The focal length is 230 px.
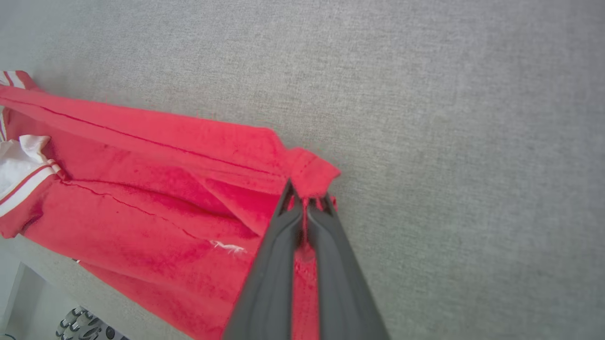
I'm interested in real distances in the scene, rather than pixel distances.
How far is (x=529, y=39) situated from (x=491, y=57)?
0.089 ft

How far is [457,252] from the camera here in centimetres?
13.2

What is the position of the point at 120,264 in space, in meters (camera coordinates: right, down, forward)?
(-0.149, 0.080, 0.185)

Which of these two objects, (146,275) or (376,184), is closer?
(376,184)

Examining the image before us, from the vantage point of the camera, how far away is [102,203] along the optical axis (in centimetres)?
20.2

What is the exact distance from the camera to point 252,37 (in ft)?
0.642

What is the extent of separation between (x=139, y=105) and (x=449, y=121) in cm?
25.6

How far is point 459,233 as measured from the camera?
0.133 m

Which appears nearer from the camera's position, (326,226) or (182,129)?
(326,226)

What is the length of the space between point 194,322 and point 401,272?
0.151 metres

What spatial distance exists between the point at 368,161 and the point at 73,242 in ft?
0.889

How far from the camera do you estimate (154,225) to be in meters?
0.183

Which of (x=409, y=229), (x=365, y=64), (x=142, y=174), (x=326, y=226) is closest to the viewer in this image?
(x=326, y=226)

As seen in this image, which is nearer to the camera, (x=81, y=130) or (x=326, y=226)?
(x=326, y=226)

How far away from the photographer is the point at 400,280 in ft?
0.452

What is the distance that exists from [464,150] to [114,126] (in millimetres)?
282

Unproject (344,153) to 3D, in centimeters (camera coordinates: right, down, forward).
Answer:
(2.9, -0.9, 15.6)

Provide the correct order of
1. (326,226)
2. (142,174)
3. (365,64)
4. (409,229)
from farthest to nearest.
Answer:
(142,174) → (365,64) → (409,229) → (326,226)

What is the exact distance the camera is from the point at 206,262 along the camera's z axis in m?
0.166

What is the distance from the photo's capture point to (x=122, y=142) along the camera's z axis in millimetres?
208

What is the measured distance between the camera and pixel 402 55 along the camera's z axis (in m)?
0.159

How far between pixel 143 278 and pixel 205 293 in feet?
0.187

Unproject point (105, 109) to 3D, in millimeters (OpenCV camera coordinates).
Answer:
(-188, -55, 216)
